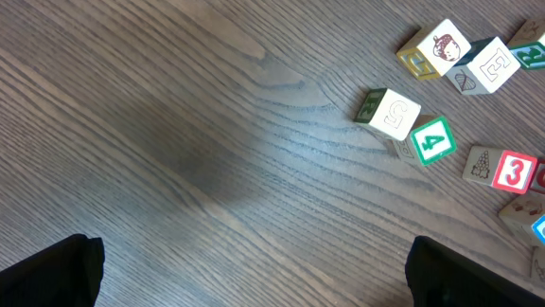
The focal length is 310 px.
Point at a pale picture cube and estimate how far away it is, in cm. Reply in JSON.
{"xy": [489, 64], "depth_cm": 22.5}
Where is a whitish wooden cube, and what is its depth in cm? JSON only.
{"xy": [388, 114], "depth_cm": 22.6}
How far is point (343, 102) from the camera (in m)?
0.254
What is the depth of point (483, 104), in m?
0.261
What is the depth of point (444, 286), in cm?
7.2
